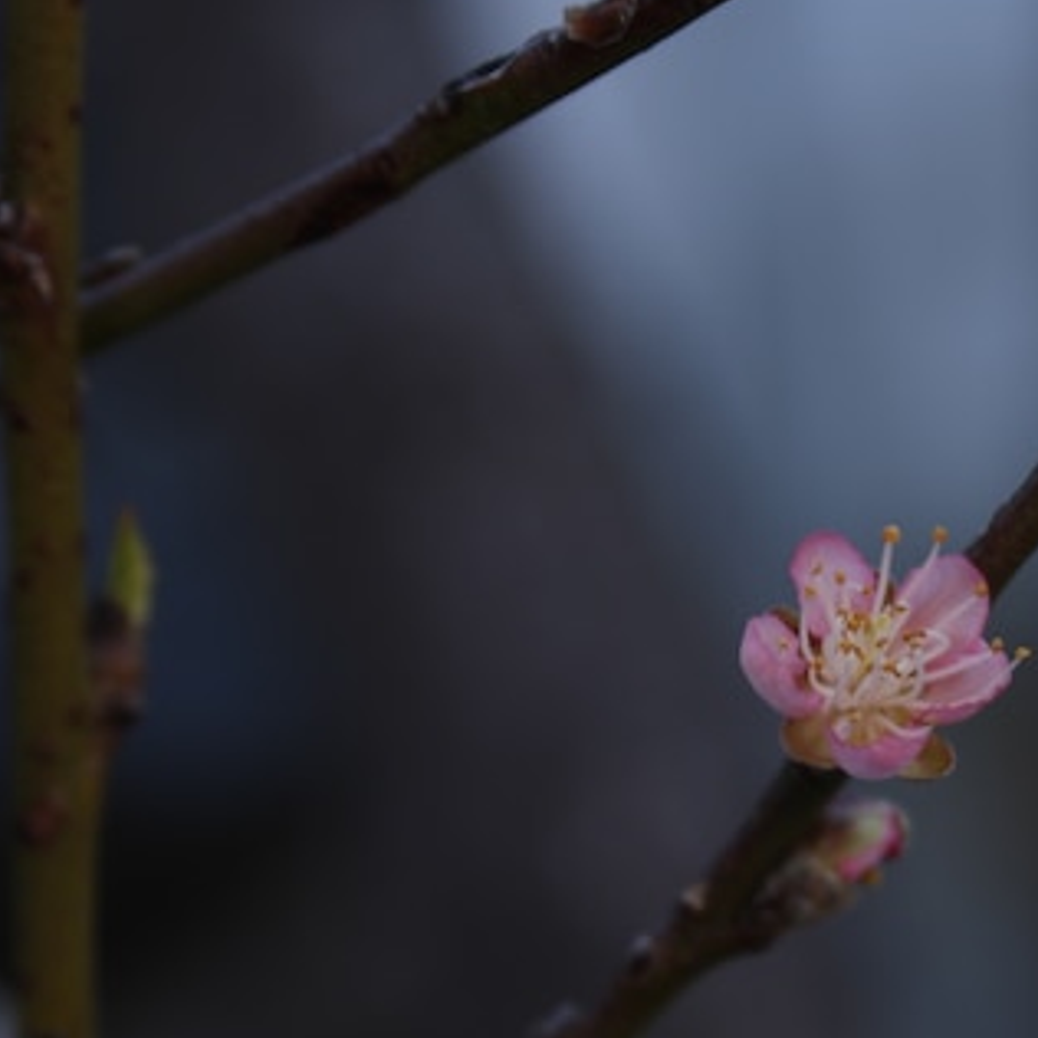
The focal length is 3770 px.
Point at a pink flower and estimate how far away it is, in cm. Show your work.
Pixel: (875, 658)
Endpoints: (747, 675), (1023, 652)
Size in the image = sqrt((1023 - 747)^2 + (675 - 652)^2) = 277 px
True size ≈ 2.1 cm
Distance = focal length * true size / size in the image = 3770 * 2.1 / 277 = 28.6 cm
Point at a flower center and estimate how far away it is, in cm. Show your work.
Pixel: (868, 652)
Endpoints: (868, 740), (891, 527)
Size in the image = sqrt((891 - 868)^2 + (740 - 527)^2) = 214 px
True size ≈ 1.6 cm
Distance = focal length * true size / size in the image = 3770 * 1.6 / 214 = 28.2 cm
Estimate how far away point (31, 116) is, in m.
0.272
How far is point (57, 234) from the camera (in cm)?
27.4
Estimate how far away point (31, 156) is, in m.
0.273
